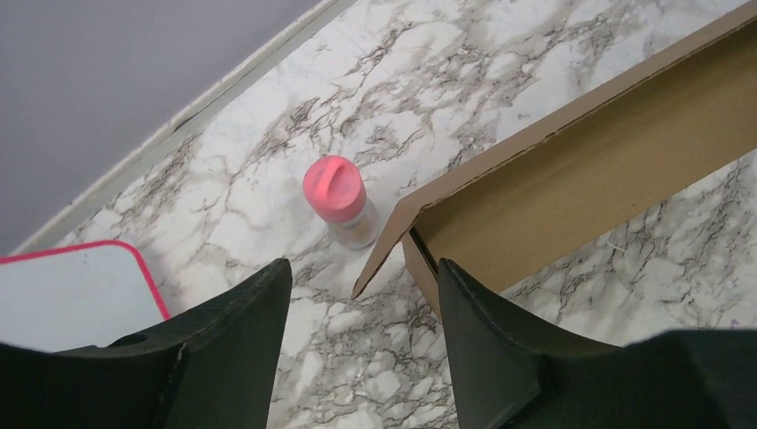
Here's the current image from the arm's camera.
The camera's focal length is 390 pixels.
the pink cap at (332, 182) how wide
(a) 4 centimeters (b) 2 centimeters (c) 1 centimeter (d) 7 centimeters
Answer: a
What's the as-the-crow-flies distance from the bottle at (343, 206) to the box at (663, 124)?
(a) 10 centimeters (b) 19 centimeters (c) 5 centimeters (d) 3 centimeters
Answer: b
